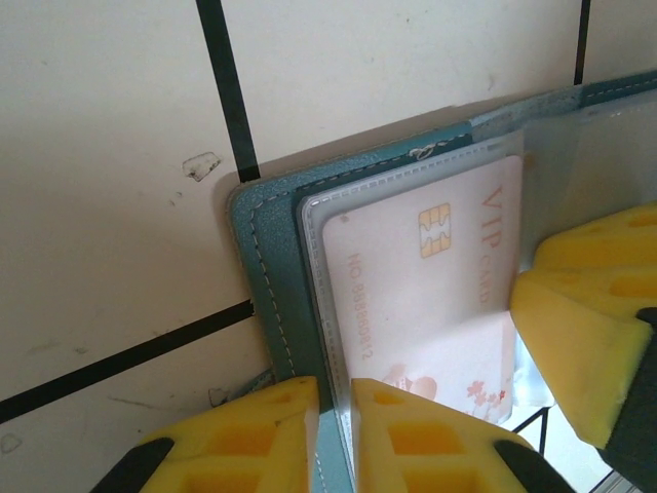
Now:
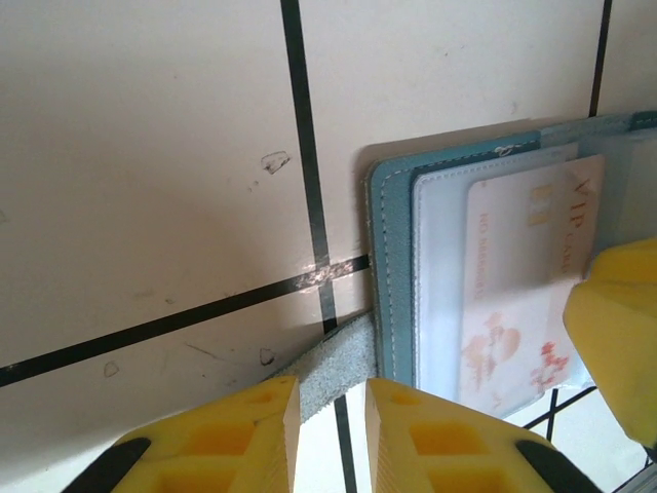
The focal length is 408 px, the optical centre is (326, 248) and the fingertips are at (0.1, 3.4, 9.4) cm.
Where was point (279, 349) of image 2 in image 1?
[232, 387]
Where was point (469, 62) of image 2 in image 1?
[436, 28]
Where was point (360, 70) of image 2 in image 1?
[301, 43]
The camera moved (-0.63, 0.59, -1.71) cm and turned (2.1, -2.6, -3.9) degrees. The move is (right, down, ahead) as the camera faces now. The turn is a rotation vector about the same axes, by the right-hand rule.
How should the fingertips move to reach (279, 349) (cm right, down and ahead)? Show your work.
In image 1: (232, 387)
Lens distortion: small
With the camera's turn undone = (232, 387) rotated by (-2.1, 2.6, 3.9) degrees = (240, 396)
Shift in y = 396 - 349 = 47 px
Pixels from centre = 396 - 248 = 148 px
Depth = (focal length * move down - pixels from centre * move ahead) / shift = (408 * 0.59 - 148 * (-1.71)) / 47 = (240.72 - (-253.08)) / 47 = 493.8 / 47 = 10.5 cm
Right of the camera = (x - centre x) * depth / focal length = (279 - 326) * 10.5 / 408 = -1.2 cm
Down from the camera = (y - centre y) * depth / focal length = (349 - 248) * 10.5 / 408 = 2.6 cm
From the fingertips = (right, down, depth) - fingertips = (-1.2, 2.6, 10.5) - (0.1, 3.4, 9.4) = (-1.3, -0.8, 1.1) cm
Between the fingers? maybe
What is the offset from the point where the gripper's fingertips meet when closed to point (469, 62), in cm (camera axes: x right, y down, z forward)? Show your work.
In image 1: (436, 28)
Lens distortion: small
With the camera's turn undone = (436, 28) rotated by (-2.1, 2.6, 3.9) degrees = (468, 53)
Shift in y = 53 - 62 = -9 px, too small to triangulate
Depth by eye ~ 10.3 cm
Right of the camera = (x - centre x) * depth / focal length = (469 - 326) * 10.3 / 408 = 3.6 cm
Down from the camera = (y - centre y) * depth / focal length = (62 - 248) * 10.3 / 408 = -4.7 cm
From the fingertips = (right, down, depth) - fingertips = (3.6, -4.7, 10.3) - (0.1, 3.4, 9.4) = (3.5, -8.1, 0.9) cm
Between the fingers? no
